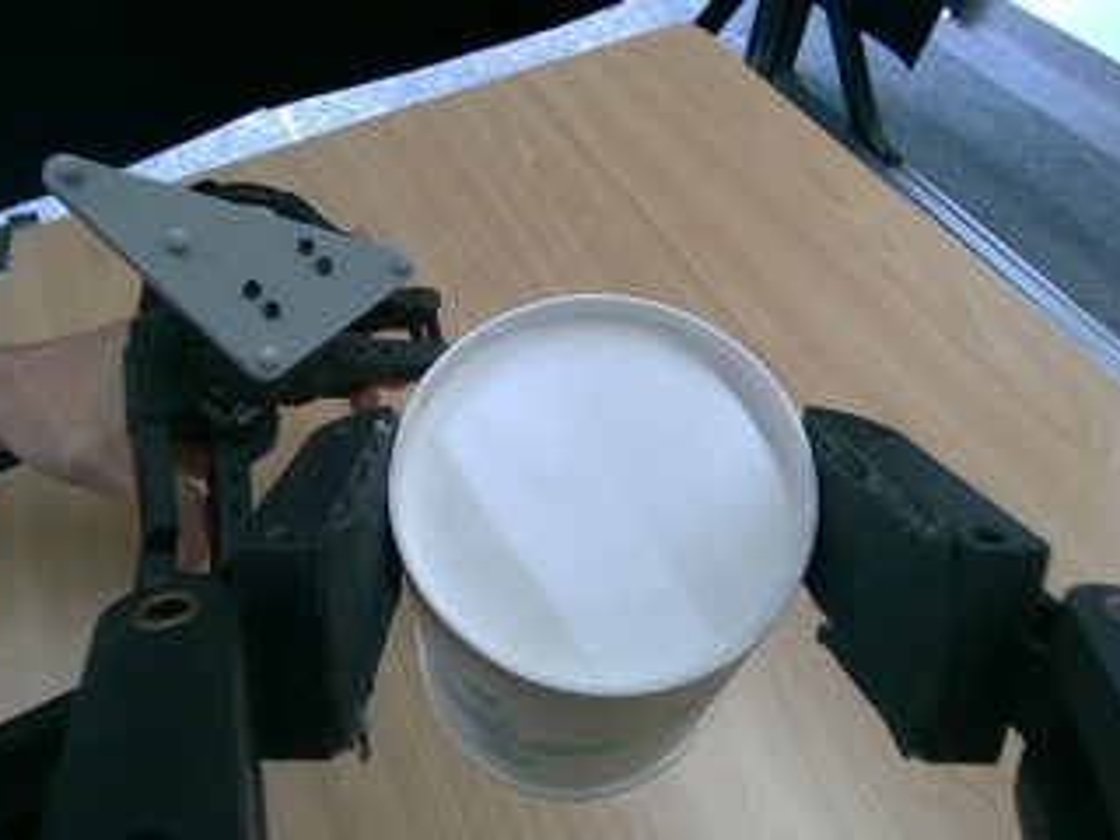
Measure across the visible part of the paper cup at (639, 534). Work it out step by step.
Actual span ≈ 4.9 cm
Edges: (411, 579), (813, 501)
Span in pixels = √((813 − 411)² + (579 − 501)²) = 409 px
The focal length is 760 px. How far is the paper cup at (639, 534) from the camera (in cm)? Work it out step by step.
Distance = focal length × actual span ÷ span in pixels = 760 × 4.9 ÷ 409 = 9.1 cm
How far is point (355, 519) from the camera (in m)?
0.080
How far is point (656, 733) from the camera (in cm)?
9.5
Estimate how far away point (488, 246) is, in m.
0.493
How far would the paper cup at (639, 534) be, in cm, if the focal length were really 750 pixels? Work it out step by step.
Distance = focal length × actual span ÷ span in pixels = 750 × 4.9 ÷ 409 = 9.0 cm
